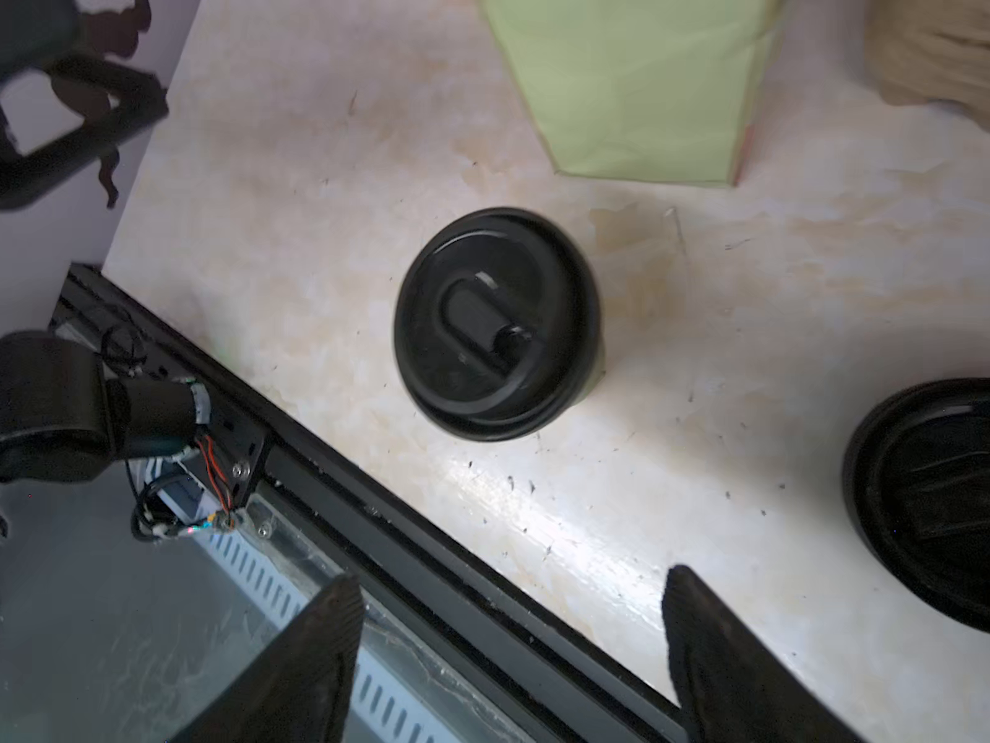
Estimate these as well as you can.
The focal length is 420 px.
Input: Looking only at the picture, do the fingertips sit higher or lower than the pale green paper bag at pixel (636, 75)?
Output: Lower
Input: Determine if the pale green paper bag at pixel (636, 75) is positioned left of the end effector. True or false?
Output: False
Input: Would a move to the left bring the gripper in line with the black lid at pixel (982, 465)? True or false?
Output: False
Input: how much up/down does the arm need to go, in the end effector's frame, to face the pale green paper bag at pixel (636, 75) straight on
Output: 105 millimeters up
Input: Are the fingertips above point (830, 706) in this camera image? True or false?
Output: True
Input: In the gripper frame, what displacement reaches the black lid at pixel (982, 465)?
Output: 197 millimeters right, then 29 millimeters down, then 70 millimeters forward
